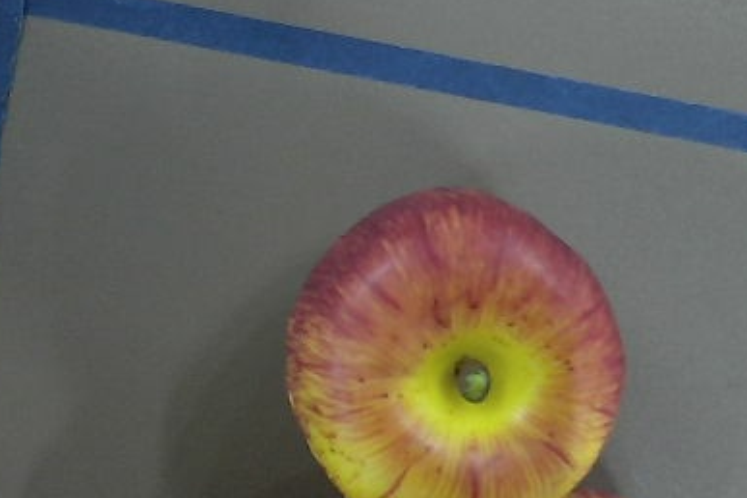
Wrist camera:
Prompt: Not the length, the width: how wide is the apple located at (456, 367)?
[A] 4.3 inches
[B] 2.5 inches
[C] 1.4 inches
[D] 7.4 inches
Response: B

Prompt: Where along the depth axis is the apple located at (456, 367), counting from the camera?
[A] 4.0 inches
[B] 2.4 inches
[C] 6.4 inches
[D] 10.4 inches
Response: C

